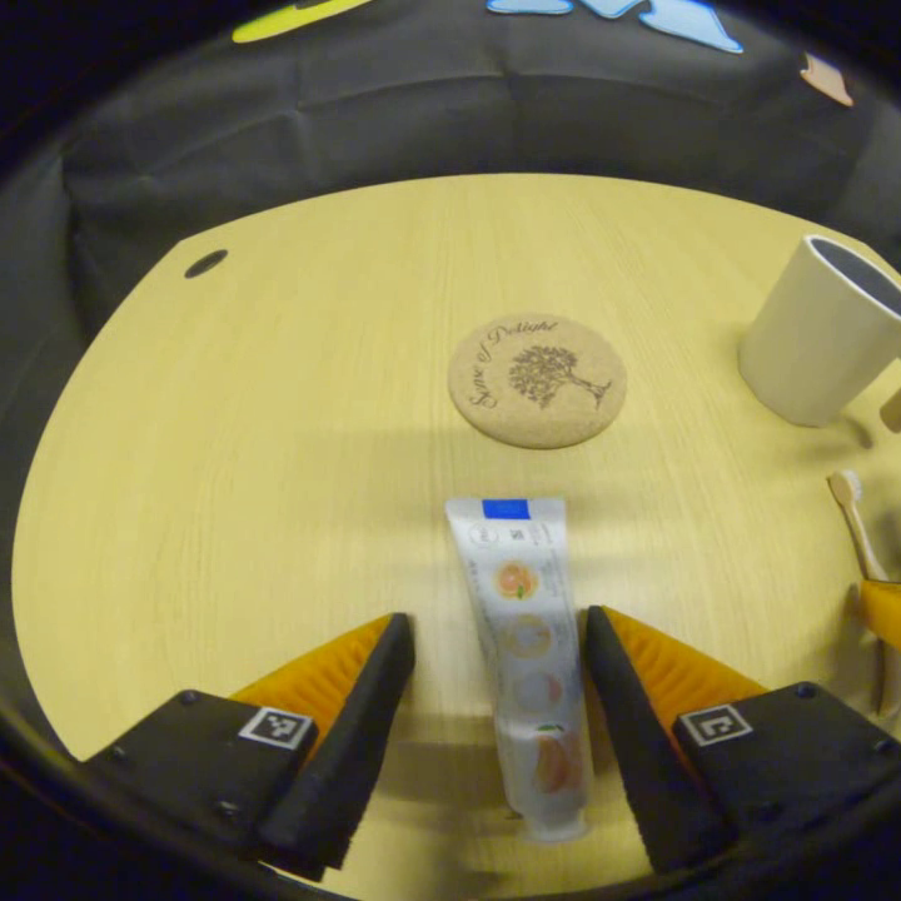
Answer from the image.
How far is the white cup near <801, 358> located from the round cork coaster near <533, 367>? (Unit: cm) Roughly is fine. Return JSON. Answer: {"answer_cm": 15}
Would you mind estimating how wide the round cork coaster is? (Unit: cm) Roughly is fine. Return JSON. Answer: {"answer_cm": 10}
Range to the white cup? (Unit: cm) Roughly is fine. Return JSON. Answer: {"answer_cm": 17}
